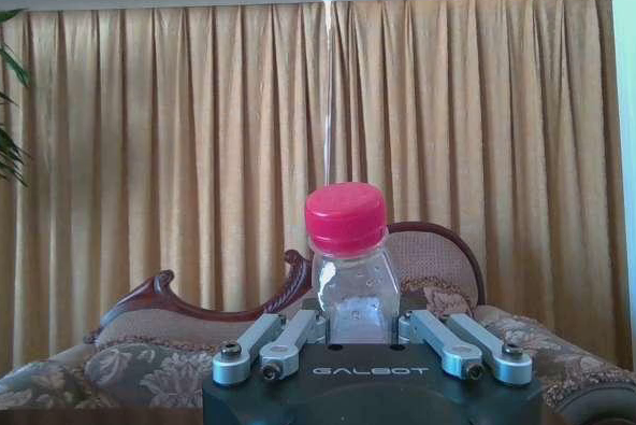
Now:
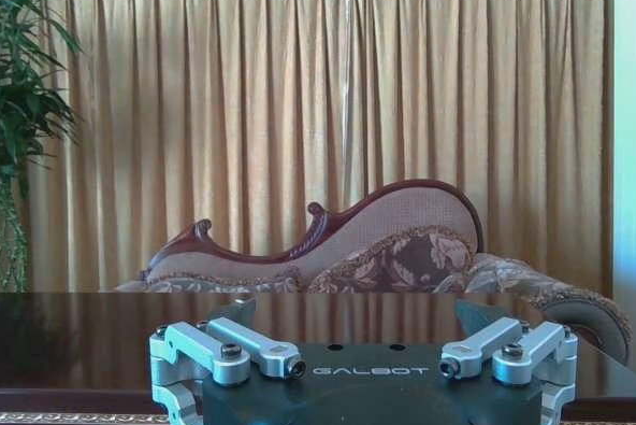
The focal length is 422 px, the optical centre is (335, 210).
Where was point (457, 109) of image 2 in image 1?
[448, 142]
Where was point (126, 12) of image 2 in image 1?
[89, 41]
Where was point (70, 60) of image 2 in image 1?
[25, 93]
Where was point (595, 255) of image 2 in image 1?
[606, 300]
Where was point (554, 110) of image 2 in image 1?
[553, 142]
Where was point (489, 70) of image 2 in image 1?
[482, 101]
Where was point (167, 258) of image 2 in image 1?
[120, 317]
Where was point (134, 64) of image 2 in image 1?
[97, 96]
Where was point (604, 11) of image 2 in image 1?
[600, 39]
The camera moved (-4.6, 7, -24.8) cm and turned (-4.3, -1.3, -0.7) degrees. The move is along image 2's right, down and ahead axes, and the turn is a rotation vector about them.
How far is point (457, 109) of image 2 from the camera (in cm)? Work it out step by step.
Match in image 1: (448, 142)
Lens distortion: small
Without the rotation = (448, 142) rotated by (4.3, 1.3, 0.7) degrees = (461, 110)
Shift in x = 461 - 457 = 4 px, too small to triangulate
Depth ≈ 258.4 cm
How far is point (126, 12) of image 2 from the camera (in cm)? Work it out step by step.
Match in image 1: (89, 41)
Lens distortion: small
Without the rotation = (89, 41) rotated by (4.3, 1.3, 0.7) degrees = (96, 3)
Shift in x = 96 - 126 = -30 px
Pixels from centre = 96 - 335 = -239 px
Depth = (focal length × move right - pixels from centre × move ahead) / shift = (422 × (-4.6) - (-239) × (-24.8)) / (-30) = (-1941.2 - 5927.2) / (-30) = -7868.4 / (-30) = 262.3 cm
